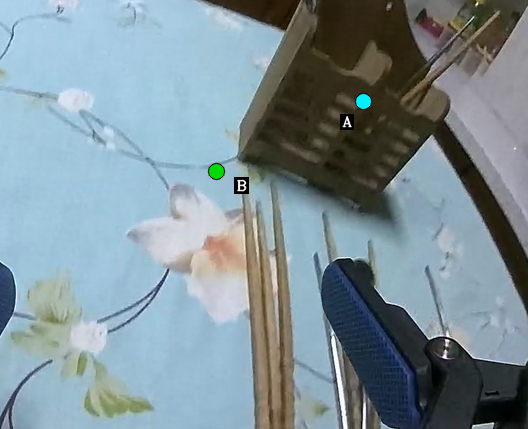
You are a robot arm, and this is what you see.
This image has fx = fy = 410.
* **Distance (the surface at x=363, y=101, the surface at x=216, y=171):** 13.3 centimeters
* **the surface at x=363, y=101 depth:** 31.9 centimeters
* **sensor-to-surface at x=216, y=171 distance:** 33.1 centimeters
